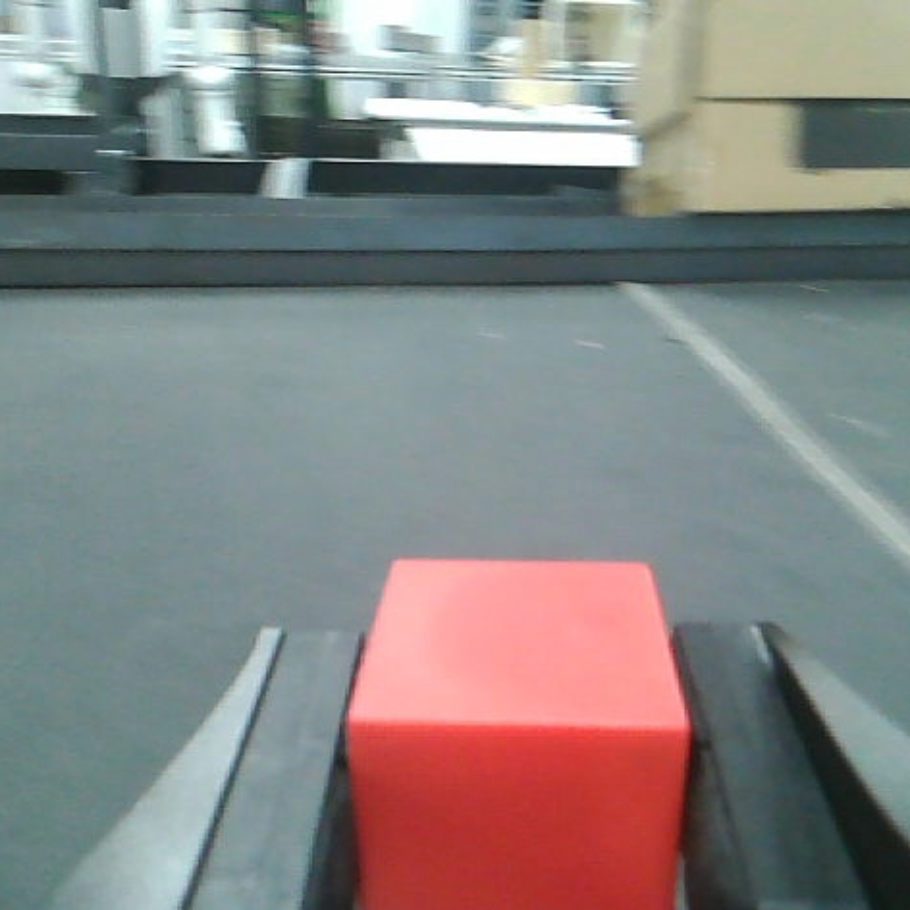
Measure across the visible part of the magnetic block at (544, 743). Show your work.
Real span: about 3.4 cm
Edges: (349, 743), (689, 743)
Apparent span = 689 - 349 = 340 px
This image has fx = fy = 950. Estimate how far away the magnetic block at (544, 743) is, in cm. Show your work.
Depth = focal length * real span / apparent span = 950 * 3.4 / 340 = 9.5 cm
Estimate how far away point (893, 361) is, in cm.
88.5
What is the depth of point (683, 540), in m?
0.585
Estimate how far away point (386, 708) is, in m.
0.098
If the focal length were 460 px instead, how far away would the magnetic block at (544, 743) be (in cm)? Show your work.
Depth = focal length * real span / apparent span = 460 * 3.4 / 340 = 4.6 cm
